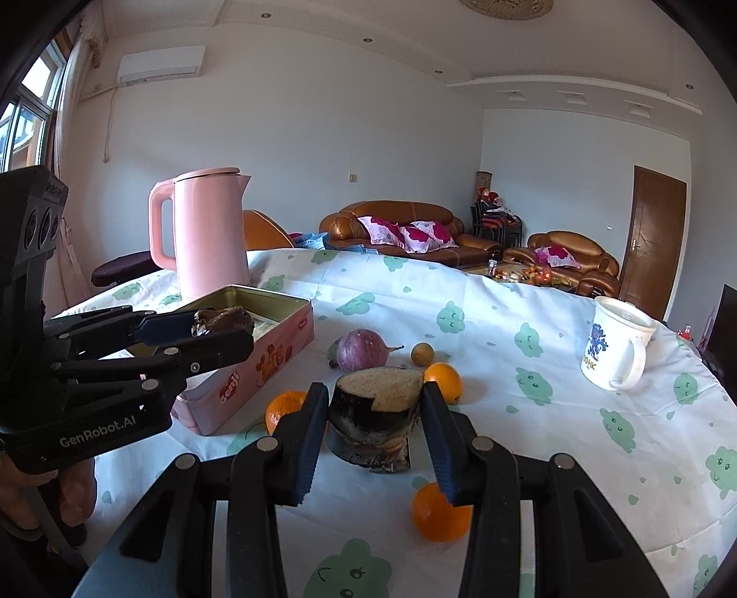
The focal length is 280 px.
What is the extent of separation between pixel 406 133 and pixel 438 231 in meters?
1.371

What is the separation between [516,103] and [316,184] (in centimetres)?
343.0

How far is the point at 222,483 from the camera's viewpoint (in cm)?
6.2

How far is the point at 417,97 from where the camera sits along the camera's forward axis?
2.849 metres

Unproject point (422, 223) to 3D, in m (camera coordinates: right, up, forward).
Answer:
(0.566, 1.047, 3.016)

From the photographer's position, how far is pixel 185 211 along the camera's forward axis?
362 millimetres

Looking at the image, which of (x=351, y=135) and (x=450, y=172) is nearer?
(x=351, y=135)

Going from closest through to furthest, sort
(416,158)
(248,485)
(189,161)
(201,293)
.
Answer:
(248,485), (201,293), (189,161), (416,158)

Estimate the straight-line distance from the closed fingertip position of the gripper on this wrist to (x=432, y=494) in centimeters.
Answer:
7.5

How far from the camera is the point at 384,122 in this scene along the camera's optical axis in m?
2.748

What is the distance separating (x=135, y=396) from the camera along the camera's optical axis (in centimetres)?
6.6

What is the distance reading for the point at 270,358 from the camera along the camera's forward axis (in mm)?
263

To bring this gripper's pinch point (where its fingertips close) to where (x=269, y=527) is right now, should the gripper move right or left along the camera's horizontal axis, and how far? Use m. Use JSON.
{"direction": "left", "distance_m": 0.024}

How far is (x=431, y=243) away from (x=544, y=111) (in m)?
3.127

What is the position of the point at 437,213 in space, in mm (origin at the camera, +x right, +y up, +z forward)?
(845, 1331, 3397)

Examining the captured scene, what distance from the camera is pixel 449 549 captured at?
120 mm

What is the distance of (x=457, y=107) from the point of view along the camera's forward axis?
129.42 inches

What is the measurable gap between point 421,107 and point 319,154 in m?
1.710

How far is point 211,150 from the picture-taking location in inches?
72.10

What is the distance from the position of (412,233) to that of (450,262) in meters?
0.483

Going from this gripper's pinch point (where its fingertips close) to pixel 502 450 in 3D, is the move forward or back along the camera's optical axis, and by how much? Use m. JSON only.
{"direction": "back", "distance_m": 0.058}

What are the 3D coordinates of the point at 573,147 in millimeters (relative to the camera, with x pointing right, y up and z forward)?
(2895, 2428, 2729)

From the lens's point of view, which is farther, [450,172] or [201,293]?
[450,172]

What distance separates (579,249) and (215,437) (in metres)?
3.918

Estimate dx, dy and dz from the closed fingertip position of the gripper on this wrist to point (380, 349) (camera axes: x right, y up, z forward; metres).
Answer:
(0.007, 0.006, 0.135)

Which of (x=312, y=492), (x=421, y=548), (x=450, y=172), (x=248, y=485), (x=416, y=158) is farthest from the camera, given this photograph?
(x=450, y=172)

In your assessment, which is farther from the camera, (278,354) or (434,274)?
(434,274)
